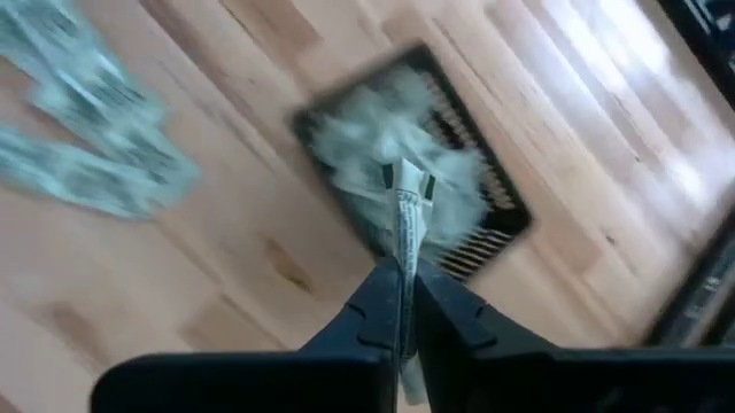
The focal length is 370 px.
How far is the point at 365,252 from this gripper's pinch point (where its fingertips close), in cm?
17.8

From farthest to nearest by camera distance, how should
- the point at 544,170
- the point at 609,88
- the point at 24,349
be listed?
the point at 609,88 → the point at 544,170 → the point at 24,349

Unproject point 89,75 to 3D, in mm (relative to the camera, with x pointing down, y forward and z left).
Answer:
(-85, 238, 183)

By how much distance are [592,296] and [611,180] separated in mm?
113

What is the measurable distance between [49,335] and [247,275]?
11.8 cm

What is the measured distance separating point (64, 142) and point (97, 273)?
0.09 metres

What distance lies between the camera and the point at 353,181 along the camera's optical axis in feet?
0.84

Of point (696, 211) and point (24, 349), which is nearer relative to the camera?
point (24, 349)

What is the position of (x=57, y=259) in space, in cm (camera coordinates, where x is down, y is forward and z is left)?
(3.3, 22.9, 19.6)

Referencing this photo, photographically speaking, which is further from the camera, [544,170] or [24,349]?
[544,170]

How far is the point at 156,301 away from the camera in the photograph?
0.798 feet

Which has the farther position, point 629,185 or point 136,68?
point 629,185

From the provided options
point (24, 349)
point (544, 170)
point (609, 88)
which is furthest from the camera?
point (609, 88)

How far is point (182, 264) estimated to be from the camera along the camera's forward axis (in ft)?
0.82

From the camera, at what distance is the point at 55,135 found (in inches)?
9.15

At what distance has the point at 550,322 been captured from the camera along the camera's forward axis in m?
0.33

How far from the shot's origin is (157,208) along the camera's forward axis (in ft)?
0.81

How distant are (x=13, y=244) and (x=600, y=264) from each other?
1.468 ft

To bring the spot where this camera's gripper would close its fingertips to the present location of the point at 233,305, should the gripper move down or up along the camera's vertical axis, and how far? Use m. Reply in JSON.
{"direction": "down", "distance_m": 0.050}

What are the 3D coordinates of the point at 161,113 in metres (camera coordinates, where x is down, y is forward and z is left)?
(-0.064, 0.251, 0.144)

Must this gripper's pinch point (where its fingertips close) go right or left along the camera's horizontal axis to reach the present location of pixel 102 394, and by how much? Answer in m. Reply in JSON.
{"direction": "left", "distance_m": 0.038}

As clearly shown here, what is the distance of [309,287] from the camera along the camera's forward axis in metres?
0.27

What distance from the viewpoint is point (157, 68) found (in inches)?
9.97

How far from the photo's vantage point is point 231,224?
26.0 centimetres

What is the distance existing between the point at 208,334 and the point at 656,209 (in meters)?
0.42

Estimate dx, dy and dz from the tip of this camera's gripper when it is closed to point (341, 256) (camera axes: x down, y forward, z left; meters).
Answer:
(0.018, 0.171, 0.035)

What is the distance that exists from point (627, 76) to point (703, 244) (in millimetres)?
193
